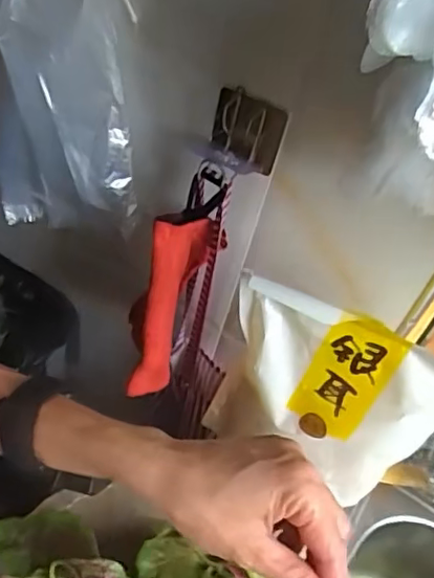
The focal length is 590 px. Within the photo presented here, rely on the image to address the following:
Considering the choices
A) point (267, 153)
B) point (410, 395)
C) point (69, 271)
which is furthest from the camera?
point (69, 271)

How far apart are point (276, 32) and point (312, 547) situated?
1.406 ft

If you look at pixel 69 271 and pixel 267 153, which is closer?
pixel 267 153

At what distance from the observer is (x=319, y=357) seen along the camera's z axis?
50.6 centimetres

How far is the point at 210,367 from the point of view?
767mm

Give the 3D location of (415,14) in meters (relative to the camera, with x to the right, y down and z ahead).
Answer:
(0.092, -0.132, 0.304)

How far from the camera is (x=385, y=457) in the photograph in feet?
1.79

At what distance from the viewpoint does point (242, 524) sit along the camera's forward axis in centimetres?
31.6

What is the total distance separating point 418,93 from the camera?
359mm

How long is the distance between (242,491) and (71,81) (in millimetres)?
411

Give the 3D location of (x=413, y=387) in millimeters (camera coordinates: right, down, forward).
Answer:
(144, 75, 477)

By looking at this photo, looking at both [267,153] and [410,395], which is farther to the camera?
[267,153]

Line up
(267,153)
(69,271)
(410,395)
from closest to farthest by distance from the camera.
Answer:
(410,395) → (267,153) → (69,271)

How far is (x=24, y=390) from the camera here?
1.152ft

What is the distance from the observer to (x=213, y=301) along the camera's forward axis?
69.8 centimetres

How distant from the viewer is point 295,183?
0.56 meters

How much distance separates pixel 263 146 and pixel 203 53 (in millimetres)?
125

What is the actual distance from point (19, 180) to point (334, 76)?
34.6cm

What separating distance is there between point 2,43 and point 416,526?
0.69 meters

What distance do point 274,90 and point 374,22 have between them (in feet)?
1.02

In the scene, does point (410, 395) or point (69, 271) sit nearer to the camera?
point (410, 395)

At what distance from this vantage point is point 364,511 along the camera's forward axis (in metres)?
0.70

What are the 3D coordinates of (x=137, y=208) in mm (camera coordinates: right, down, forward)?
(-93, -90, 656)
